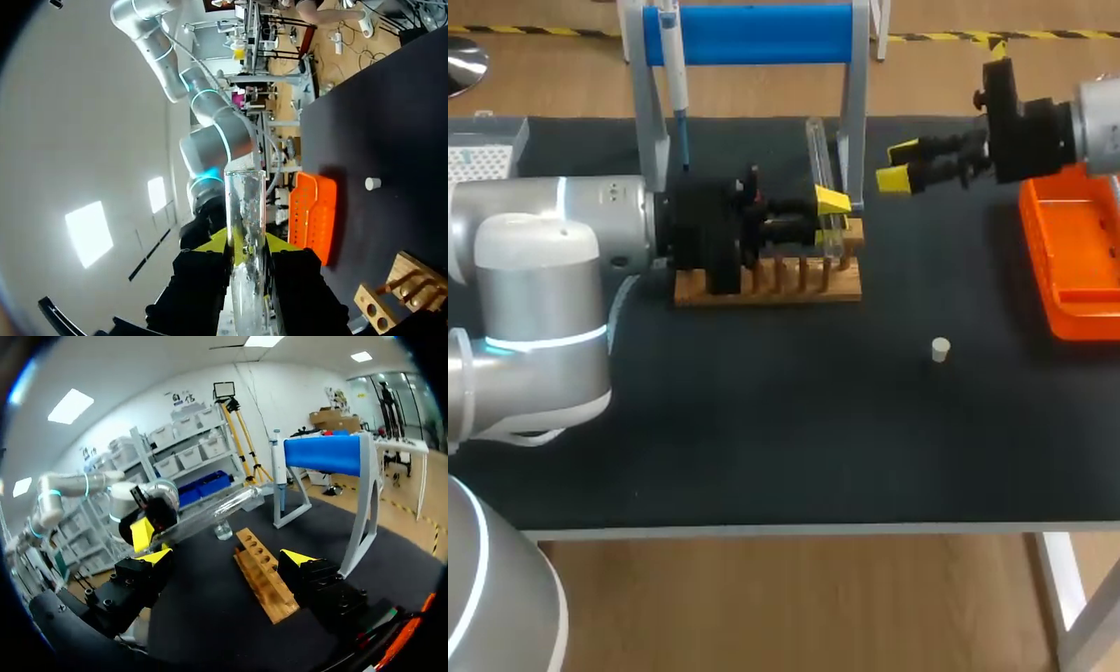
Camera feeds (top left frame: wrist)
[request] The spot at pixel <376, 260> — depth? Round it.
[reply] 18 centimeters
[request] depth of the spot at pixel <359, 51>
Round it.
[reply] 81 centimeters
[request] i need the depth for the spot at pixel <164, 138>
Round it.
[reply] 368 centimeters
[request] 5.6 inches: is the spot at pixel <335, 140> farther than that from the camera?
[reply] yep
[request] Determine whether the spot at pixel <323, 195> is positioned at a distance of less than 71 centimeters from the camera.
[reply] yep
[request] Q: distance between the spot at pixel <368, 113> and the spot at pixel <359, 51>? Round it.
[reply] 130 centimeters
